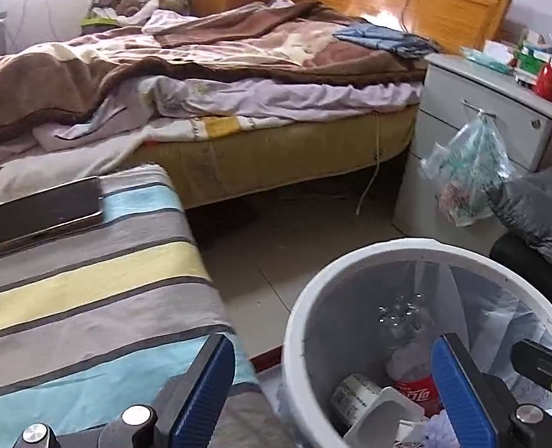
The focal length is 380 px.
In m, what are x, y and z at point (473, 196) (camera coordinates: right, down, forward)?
(0.462, -0.070, 0.801)

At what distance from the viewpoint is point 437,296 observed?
333 mm

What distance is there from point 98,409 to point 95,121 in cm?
68.3

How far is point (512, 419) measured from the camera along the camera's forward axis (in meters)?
0.065

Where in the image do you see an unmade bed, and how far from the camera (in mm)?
[193, 88], 846 mm

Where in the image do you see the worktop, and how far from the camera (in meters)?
(52, 302), 0.257 meters

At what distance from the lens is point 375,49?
101.1 centimetres

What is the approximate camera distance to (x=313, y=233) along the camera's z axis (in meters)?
1.126

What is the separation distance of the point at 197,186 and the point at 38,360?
2.057 feet

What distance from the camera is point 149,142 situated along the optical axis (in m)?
0.737

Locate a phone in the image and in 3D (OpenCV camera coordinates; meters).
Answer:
(37, 213), at (-0.249, -0.014, 0.334)

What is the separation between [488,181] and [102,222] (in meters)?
0.792

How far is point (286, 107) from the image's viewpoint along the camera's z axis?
0.880 metres

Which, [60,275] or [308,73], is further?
[308,73]

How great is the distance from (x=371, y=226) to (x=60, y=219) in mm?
978

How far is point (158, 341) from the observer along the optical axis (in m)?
0.235

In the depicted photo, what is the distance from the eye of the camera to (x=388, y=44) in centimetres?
98.4

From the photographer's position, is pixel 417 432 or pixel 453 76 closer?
pixel 417 432

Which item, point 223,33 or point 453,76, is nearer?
point 453,76

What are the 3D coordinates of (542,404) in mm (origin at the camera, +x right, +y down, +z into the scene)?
(216, 151, 228)
